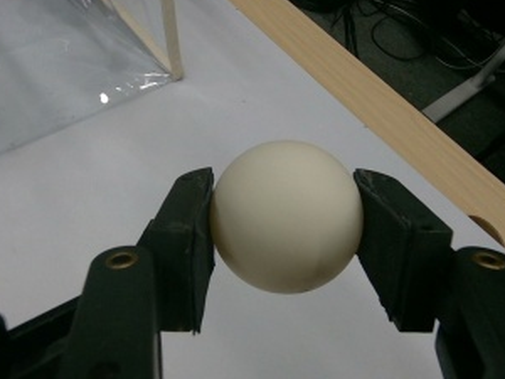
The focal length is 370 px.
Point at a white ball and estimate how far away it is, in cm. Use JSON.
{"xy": [287, 208], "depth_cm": 8.0}
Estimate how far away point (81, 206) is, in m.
0.256
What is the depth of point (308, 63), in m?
0.410
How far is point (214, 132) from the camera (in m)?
0.313
